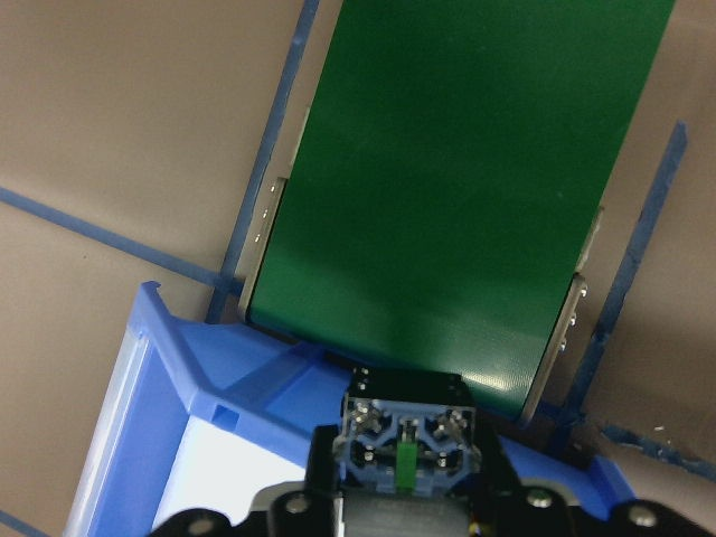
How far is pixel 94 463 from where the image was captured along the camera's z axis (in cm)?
29.3

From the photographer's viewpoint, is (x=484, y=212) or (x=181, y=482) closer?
(x=484, y=212)

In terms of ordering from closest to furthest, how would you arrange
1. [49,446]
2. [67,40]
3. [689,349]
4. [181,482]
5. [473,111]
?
[473,111] < [689,349] < [181,482] < [67,40] < [49,446]

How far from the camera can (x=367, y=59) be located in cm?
24.7

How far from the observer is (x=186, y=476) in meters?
0.33

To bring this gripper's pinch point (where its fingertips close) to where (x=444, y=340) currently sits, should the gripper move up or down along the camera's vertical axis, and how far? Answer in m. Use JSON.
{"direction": "up", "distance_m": 0.023}

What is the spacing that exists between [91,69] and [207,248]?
14.4 cm

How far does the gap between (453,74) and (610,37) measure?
6.9 centimetres

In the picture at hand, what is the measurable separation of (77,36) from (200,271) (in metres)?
0.18

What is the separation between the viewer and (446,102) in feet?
0.80

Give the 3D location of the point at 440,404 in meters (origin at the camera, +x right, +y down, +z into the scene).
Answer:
(0.021, 0.037, 0.139)

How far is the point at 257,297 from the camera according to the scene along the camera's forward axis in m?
0.26

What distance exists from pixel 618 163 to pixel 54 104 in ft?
1.20

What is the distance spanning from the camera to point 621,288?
30.1 centimetres

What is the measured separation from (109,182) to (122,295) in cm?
7.7

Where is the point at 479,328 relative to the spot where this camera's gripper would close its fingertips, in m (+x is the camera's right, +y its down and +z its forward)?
(0.044, -0.030, 0.086)

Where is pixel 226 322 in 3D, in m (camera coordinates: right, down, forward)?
(-0.091, 0.037, 0.344)

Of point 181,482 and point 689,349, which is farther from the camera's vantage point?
point 181,482

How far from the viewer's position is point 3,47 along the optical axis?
355 millimetres

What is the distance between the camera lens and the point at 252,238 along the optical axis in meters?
0.34

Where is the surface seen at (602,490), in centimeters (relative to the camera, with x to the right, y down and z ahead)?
(12.8, 11.9, 27.6)

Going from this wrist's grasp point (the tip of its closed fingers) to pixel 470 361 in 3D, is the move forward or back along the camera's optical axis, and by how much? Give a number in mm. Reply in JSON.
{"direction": "forward", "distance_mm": 88}

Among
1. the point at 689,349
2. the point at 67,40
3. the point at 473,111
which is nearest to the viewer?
the point at 473,111

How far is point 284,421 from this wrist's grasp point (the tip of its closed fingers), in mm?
69

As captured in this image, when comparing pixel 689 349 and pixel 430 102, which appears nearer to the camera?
pixel 430 102

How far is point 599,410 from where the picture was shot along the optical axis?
308mm

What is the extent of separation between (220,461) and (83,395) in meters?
0.12
